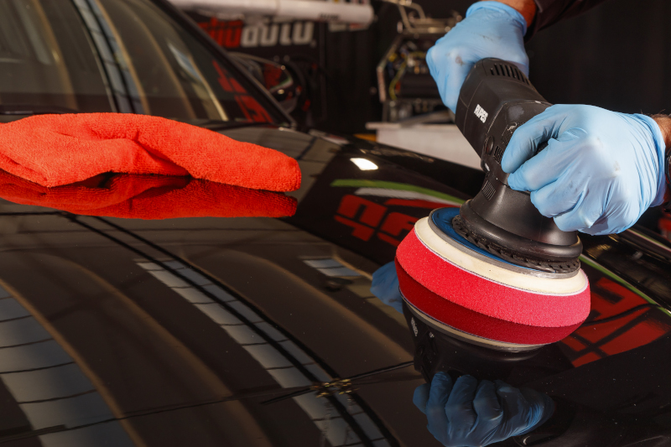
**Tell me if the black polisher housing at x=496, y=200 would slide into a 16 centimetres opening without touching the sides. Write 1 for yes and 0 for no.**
1

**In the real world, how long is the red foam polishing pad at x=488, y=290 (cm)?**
16.4 centimetres

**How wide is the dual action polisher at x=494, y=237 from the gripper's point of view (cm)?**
15.1 centimetres

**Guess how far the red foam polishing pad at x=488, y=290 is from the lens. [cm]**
54.6 centimetres

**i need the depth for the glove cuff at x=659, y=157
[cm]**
57.9 centimetres

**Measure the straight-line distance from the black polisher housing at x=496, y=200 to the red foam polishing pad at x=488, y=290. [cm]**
9.0 centimetres

